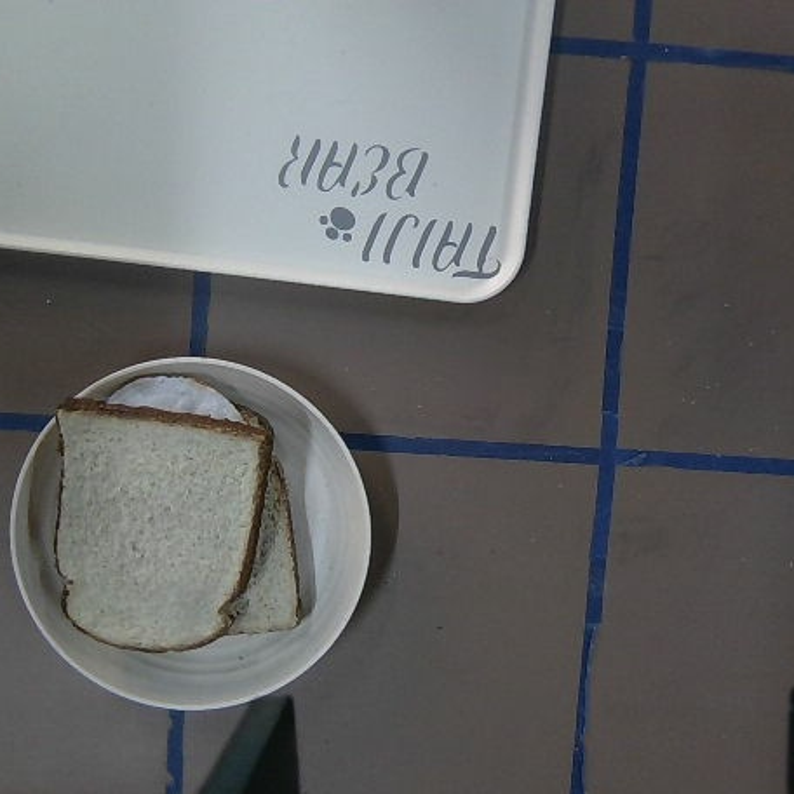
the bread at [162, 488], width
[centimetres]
10.6 centimetres
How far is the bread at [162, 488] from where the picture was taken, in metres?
0.435 metres
